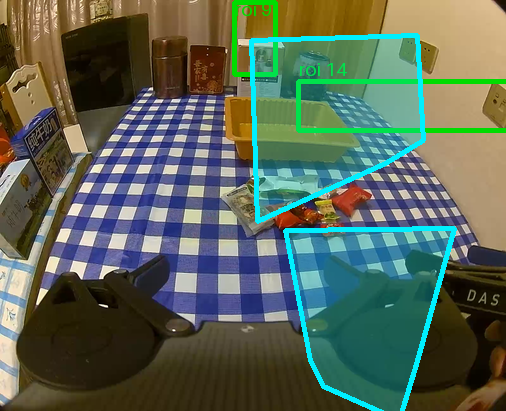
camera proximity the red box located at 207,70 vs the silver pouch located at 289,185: the silver pouch
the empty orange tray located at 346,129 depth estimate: 47.8 centimeters
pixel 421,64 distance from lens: 48.3 centimeters
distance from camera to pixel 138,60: 76.4 centimeters
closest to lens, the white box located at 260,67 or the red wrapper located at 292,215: the red wrapper
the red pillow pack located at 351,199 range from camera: 38.1 centimeters
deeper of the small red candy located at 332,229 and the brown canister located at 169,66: the brown canister
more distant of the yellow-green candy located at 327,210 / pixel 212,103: pixel 212,103
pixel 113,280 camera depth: 8.0 centimeters
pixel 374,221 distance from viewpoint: 38.1 centimeters
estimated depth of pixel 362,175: 47.7 centimeters
